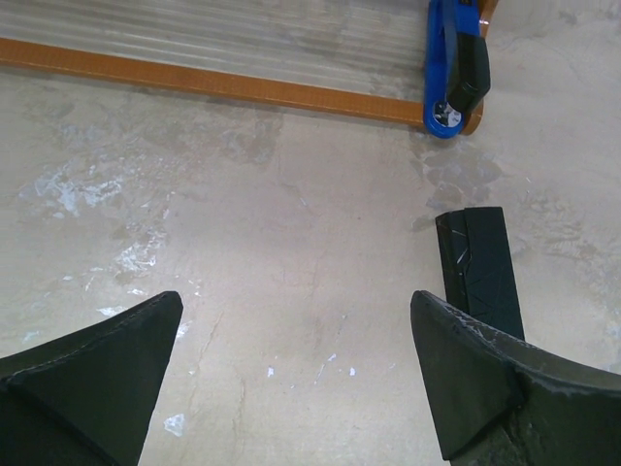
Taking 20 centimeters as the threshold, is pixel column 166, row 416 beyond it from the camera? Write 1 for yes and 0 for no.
1

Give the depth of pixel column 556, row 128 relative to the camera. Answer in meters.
Depth: 0.400 meters.

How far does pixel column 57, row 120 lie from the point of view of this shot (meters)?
It's about 0.322 meters away.

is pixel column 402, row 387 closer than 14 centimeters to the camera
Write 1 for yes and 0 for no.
0

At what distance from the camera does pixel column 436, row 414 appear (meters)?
I'd say 0.119 meters.

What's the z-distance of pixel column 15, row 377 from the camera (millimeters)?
Roughly 67 millimeters from the viewpoint.

